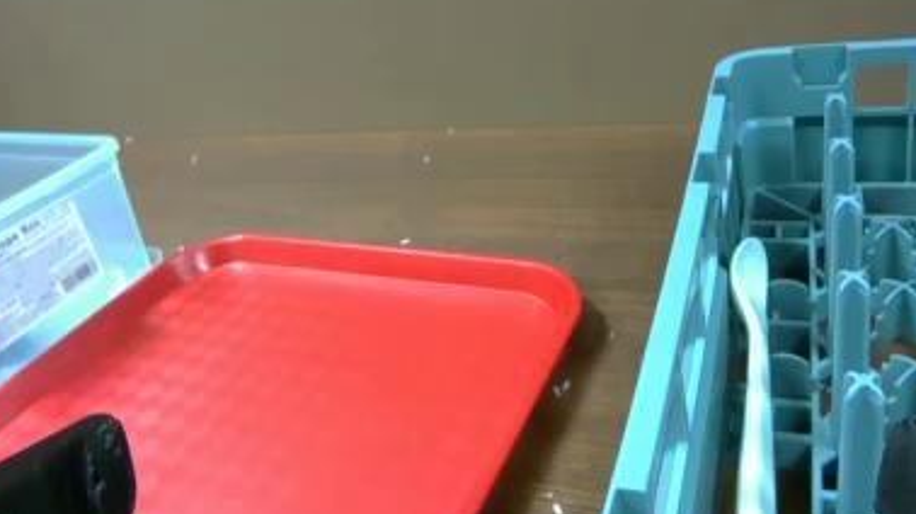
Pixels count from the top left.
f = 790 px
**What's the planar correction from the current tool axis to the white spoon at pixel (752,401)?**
8.9 centimetres right and 12.7 centimetres down

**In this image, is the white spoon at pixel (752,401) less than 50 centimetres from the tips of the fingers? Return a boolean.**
true

